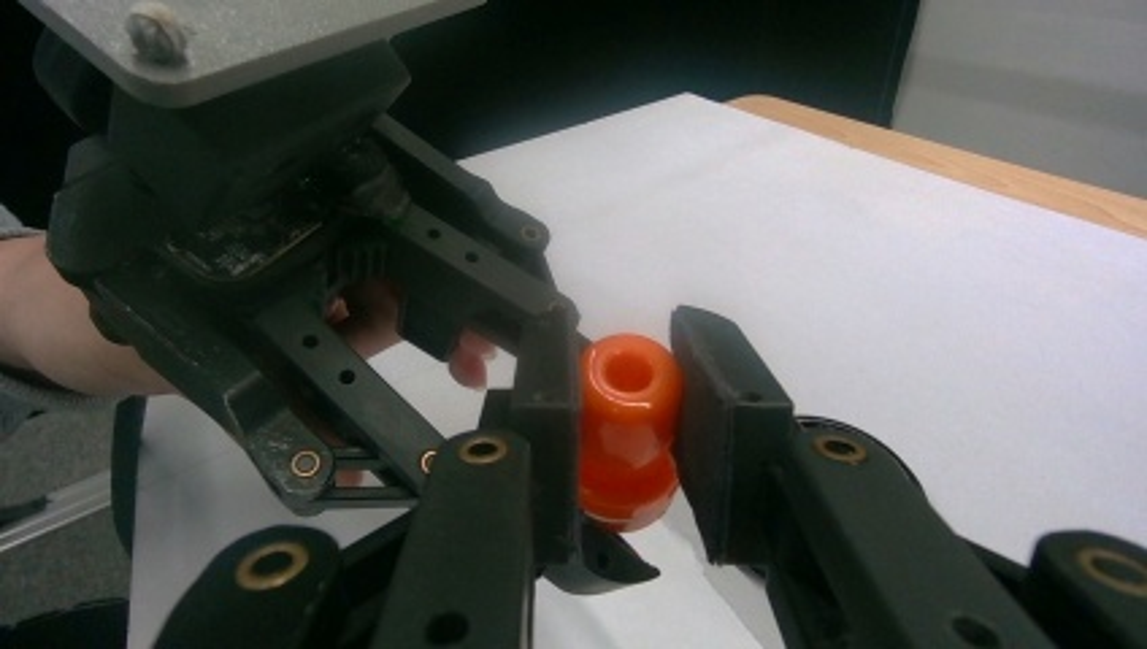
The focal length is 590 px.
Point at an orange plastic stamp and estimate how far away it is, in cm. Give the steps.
Position in the image: (631, 371)
Opposite edges: (628, 531), (632, 336)
Size in the image = sqrt((632 - 628)^2 + (531 - 336)^2) = 195 px
Physical size: about 3.3 cm
Depth = focal length * physical size / size in the image = 590 * 3.3 / 195 = 10.0 cm
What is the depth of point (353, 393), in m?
0.110
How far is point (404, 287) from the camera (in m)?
0.142
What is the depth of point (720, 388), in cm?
7.8
